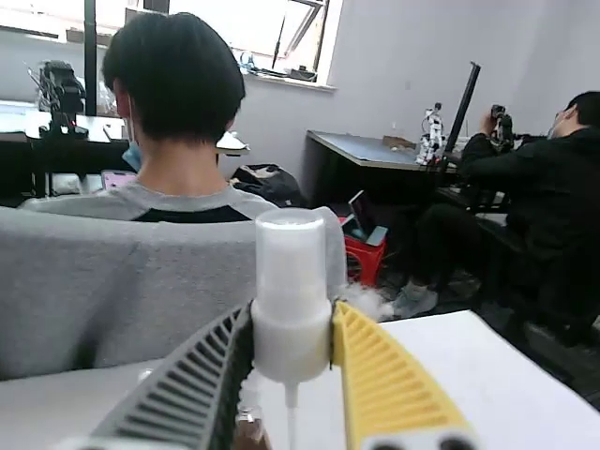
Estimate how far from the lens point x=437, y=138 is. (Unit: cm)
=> 225.7 centimeters.
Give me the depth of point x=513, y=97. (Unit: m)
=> Looks like 2.993 meters.
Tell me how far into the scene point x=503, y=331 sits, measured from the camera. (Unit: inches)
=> 70.9 inches from the camera.
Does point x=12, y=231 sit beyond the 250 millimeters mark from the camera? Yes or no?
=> yes
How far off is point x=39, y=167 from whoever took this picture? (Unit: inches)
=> I'd estimate 47.6 inches.
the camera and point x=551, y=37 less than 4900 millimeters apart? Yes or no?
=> yes
